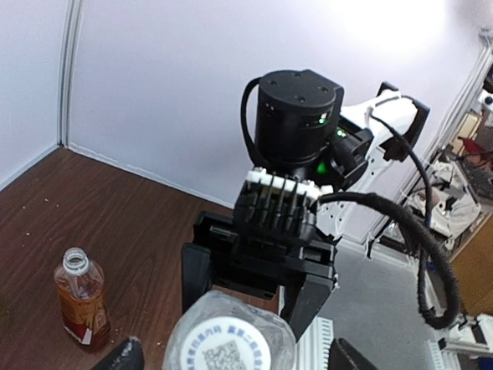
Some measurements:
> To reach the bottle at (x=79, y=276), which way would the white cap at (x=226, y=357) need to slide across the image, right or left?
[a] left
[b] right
a
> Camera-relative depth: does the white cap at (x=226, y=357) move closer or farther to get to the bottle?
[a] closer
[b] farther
b
